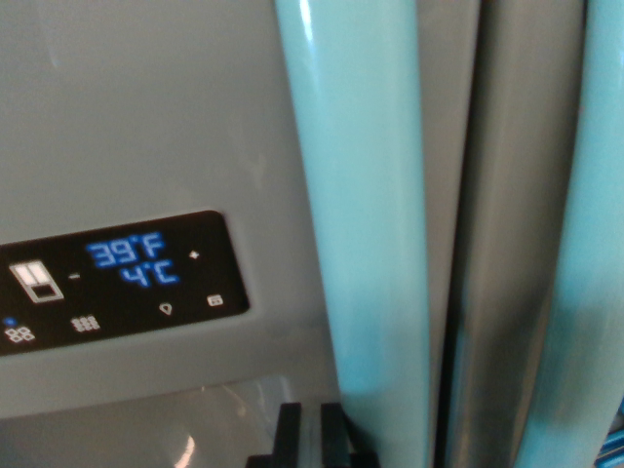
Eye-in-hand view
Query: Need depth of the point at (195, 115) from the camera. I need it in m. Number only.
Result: 0.132
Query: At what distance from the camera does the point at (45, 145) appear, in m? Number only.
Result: 0.136
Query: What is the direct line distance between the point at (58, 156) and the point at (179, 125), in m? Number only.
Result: 0.030
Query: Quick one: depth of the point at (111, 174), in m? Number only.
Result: 0.139
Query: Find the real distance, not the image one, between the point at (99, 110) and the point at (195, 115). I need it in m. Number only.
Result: 0.021
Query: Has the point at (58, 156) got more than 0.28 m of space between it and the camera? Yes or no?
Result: No
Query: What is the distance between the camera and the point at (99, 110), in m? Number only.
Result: 0.132
